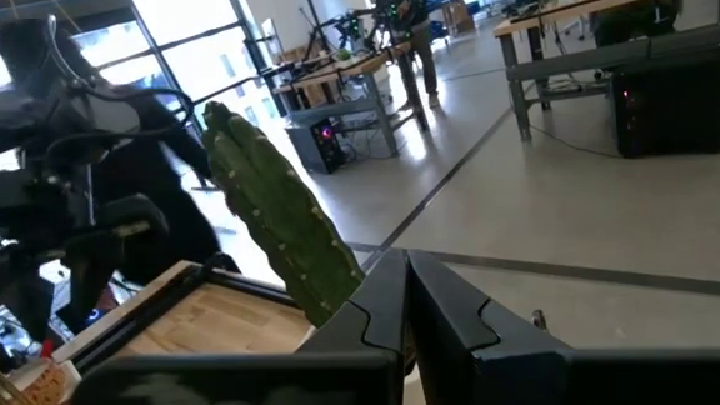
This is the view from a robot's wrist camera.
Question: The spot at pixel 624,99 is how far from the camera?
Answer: Approx. 2128 mm.

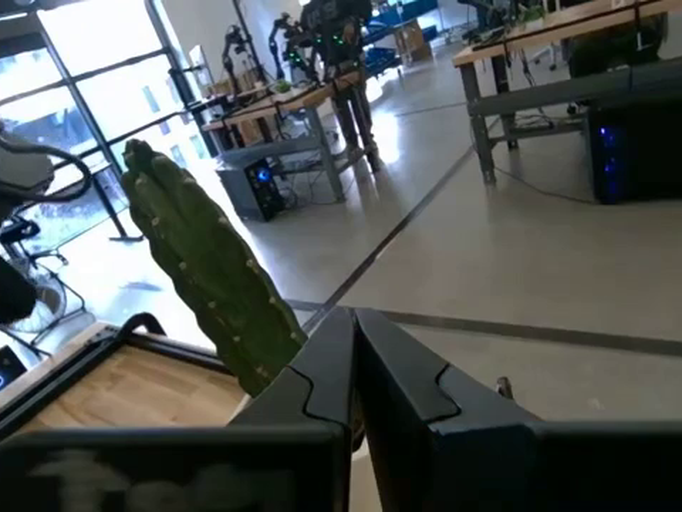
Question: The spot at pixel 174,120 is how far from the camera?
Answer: Approx. 4893 mm.

